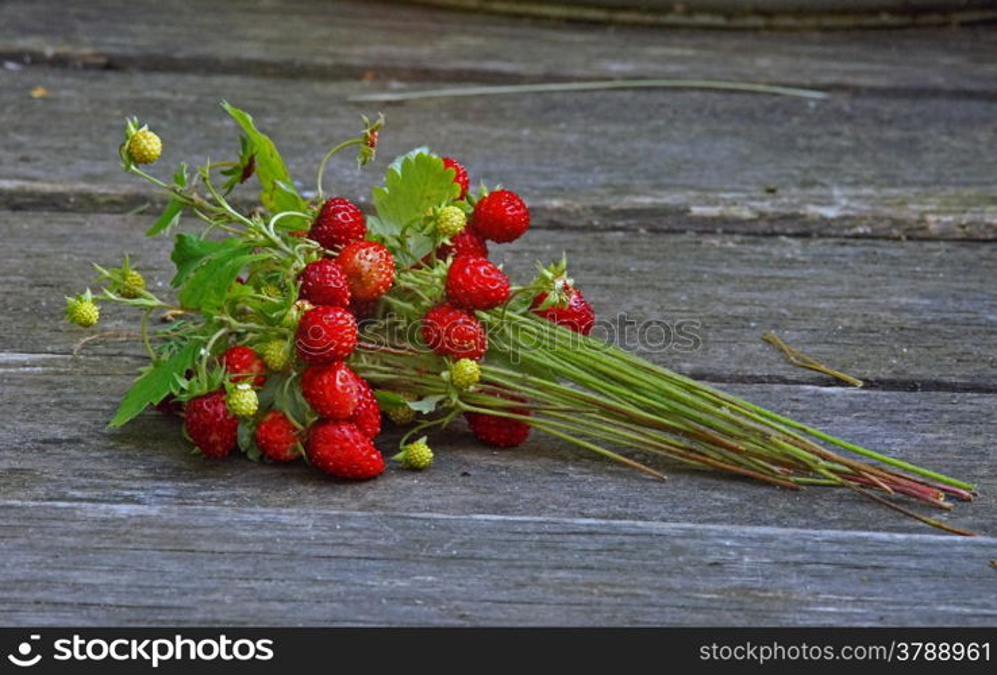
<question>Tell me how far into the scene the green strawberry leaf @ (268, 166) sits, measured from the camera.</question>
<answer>~17 inches</answer>
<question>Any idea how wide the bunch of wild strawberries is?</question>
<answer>~3 inches</answer>
